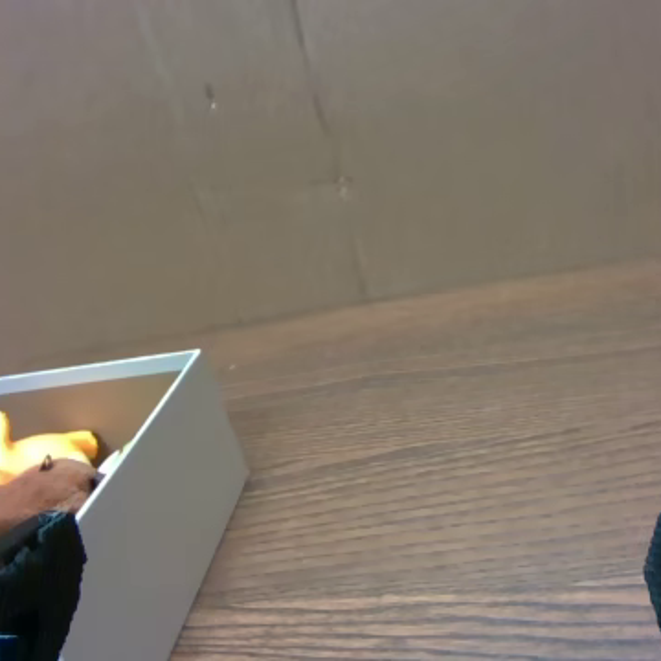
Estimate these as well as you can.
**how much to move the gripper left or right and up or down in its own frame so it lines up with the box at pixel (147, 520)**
left 105 mm / down 139 mm

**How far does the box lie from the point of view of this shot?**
297 mm

